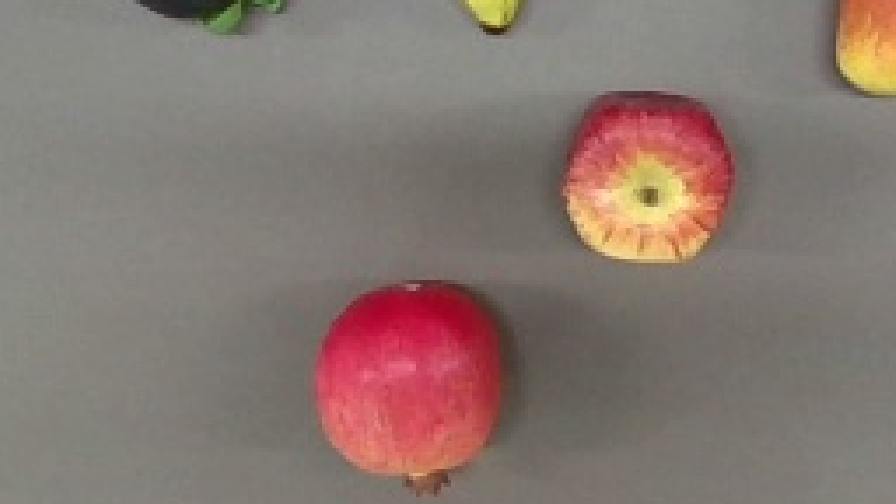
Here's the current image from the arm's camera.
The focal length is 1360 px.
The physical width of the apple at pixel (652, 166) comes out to 0.064m.
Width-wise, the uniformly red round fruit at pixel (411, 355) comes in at 0.076m.
